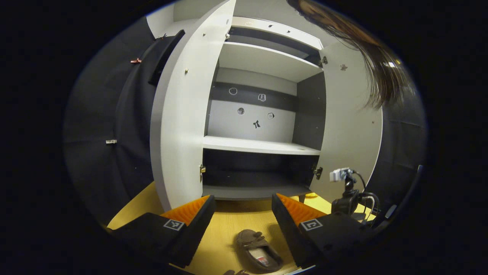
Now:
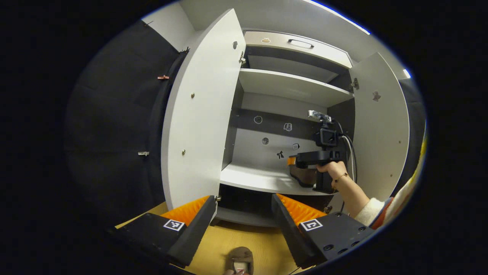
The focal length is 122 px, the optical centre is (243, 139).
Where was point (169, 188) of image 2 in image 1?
[167, 110]
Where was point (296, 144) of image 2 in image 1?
[271, 114]
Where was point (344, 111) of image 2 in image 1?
[313, 83]
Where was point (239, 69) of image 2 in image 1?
[223, 43]
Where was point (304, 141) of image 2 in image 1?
[278, 111]
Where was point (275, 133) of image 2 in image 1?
[250, 103]
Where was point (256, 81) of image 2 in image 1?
[235, 54]
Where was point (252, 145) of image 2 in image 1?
[228, 115]
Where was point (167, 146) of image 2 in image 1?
[180, 59]
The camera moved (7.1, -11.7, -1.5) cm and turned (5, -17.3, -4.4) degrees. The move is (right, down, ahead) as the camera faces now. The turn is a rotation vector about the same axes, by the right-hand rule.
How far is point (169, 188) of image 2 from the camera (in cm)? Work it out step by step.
Same point in image 1: (167, 110)
Lens distortion: too large to triangulate
Depth ≈ 15.0 cm
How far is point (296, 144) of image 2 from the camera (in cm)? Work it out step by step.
Same point in image 1: (271, 114)
Lens distortion: too large to triangulate
Depth ≈ 60.4 cm
